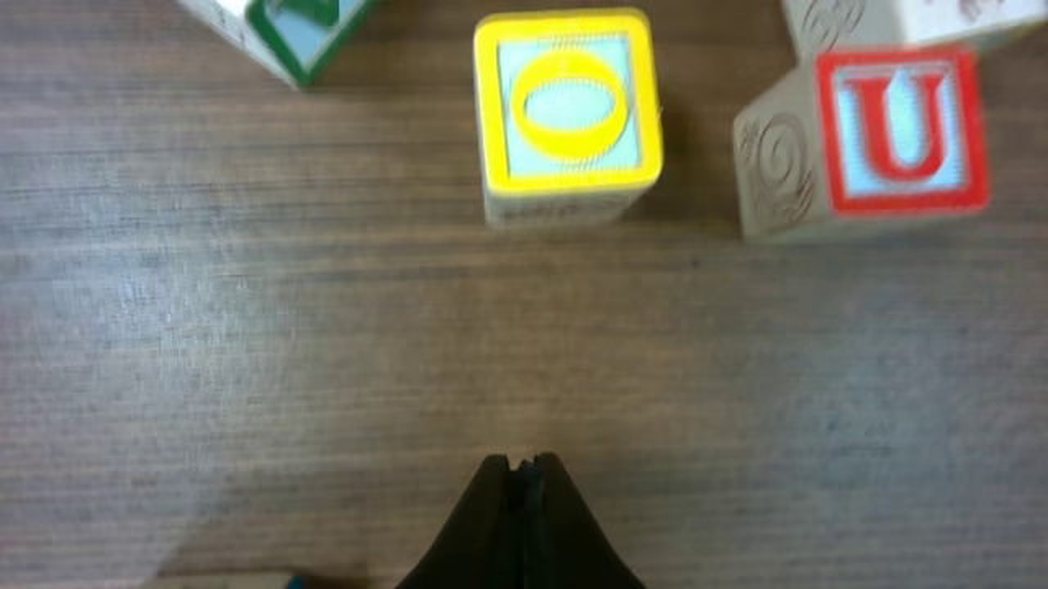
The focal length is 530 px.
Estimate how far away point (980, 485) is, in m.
0.12
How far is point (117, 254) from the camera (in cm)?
11.1
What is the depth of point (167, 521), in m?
0.11
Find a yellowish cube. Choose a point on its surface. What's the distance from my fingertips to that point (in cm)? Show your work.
Where the fingertips would meet: at (518, 483), depth ≈ 9.5 cm
Yellowish cube: at (565, 62), depth ≈ 8.8 cm
Forward = object depth - fingertip depth = 8.8 - 9.5 = -0.7 cm
Right of the fingertips ≈ 0.8 cm
Down from the fingertips ≈ -7.2 cm
Distance = sqrt(forward^2 + right^2 + down^2) = sqrt((-0.7)^2 + 0.8^2 + (-7.2)^2) = 7.3 cm
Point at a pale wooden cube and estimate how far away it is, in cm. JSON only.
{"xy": [860, 144], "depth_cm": 9.1}
